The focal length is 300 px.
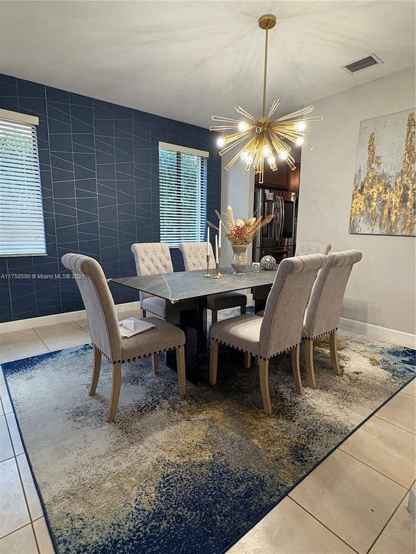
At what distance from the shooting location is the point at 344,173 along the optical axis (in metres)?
3.57

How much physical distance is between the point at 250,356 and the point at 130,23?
2857 millimetres

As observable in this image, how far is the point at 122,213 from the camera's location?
13.6ft

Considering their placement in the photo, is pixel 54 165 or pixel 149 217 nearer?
pixel 54 165

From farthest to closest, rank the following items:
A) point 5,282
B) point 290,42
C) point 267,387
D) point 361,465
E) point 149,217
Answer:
point 149,217 > point 5,282 > point 290,42 > point 267,387 > point 361,465

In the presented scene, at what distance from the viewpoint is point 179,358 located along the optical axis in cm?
213

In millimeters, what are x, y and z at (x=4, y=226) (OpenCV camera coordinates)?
(-2285, -563, 3348)

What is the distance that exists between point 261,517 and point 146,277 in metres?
1.91

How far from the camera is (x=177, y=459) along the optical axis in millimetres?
1578

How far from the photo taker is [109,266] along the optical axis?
13.6 ft

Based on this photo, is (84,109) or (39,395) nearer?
(39,395)

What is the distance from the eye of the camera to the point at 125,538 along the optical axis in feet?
3.86

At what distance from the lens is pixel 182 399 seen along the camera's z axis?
2119mm

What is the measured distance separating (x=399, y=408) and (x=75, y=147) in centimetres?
421

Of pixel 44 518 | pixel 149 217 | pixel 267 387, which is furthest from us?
pixel 149 217

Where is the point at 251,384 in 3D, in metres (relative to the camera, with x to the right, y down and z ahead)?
(0.34, 0.84, 2.32)

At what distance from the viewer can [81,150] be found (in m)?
3.73

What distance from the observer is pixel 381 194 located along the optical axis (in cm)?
325

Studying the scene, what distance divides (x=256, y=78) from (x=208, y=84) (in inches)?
20.4

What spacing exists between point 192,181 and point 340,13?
119 inches

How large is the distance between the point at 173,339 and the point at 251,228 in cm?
132

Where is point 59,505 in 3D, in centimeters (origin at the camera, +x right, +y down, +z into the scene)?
(-66, 102, 132)

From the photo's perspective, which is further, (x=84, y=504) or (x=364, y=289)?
(x=364, y=289)
